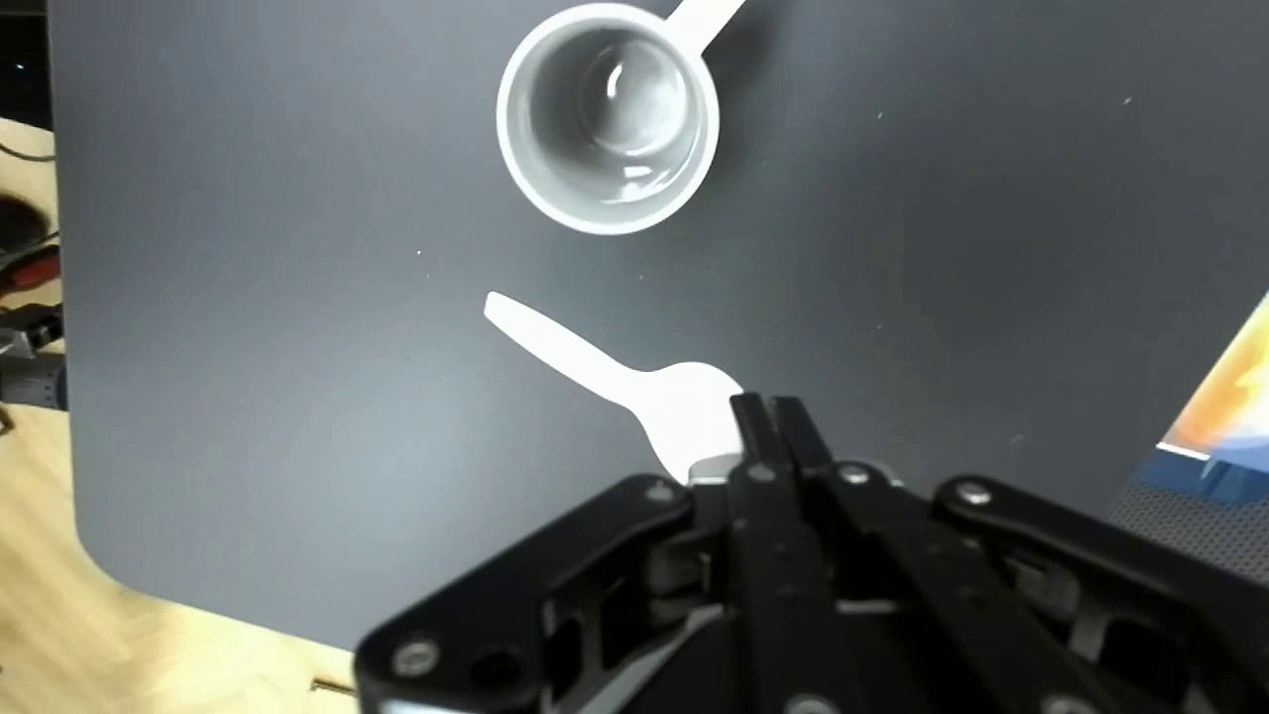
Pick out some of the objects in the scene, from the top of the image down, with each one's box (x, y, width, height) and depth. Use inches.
- white mug: [496, 0, 248, 235]; 15.5 in
- blue orange box: [1139, 297, 130, 206]; 29.0 in

